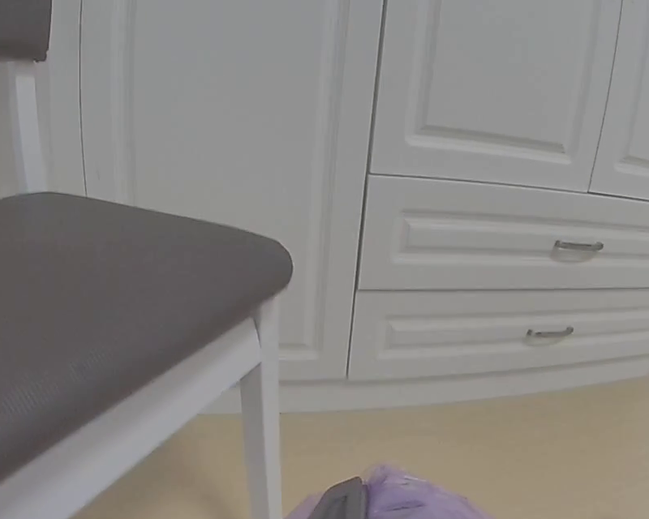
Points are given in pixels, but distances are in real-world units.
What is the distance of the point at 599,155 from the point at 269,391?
65.2 cm

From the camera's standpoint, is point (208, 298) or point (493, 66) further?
point (493, 66)

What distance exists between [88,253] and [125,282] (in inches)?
2.42

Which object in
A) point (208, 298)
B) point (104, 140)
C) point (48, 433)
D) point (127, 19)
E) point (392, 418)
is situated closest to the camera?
point (48, 433)

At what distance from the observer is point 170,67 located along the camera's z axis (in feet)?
1.67

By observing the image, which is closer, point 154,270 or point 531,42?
point 154,270

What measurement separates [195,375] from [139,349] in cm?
8.2

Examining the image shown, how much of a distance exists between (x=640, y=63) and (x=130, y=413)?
0.85 metres

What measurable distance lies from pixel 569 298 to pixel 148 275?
2.443 feet

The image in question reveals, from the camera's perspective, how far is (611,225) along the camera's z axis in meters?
0.67

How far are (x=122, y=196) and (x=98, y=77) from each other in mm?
165

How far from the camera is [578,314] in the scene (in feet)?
2.42

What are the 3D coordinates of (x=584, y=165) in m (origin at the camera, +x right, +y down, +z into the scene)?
(0.437, -0.164, 0.623)

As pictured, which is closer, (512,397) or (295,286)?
(295,286)

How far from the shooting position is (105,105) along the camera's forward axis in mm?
517

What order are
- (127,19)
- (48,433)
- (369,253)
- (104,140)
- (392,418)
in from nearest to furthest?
(48,433)
(127,19)
(104,140)
(369,253)
(392,418)

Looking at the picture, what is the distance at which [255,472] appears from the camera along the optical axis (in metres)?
0.38

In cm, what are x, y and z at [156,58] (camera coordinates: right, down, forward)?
(-22.2, -26.0, 50.3)

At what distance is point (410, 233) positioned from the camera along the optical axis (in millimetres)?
631

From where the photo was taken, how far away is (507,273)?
0.68 m

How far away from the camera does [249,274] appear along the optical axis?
26.5 centimetres

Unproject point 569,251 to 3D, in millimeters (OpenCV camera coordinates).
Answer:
(436, -16, 673)

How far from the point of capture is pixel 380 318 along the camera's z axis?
68.6 cm
